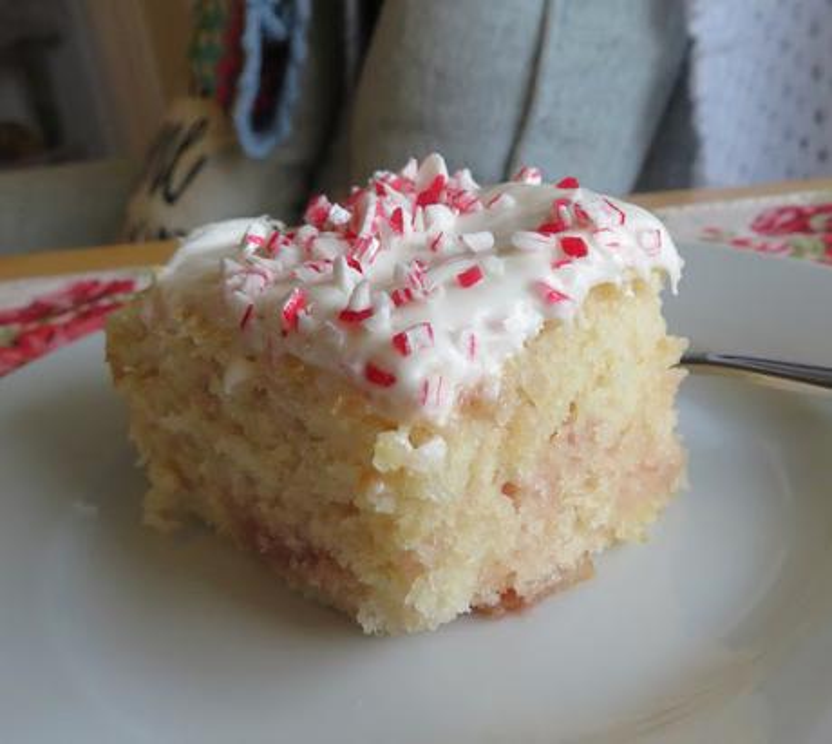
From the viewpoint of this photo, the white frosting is 23.0 cm away.
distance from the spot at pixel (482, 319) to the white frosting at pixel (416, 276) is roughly 1.2 cm
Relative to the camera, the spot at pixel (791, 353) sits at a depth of 27.9 cm.
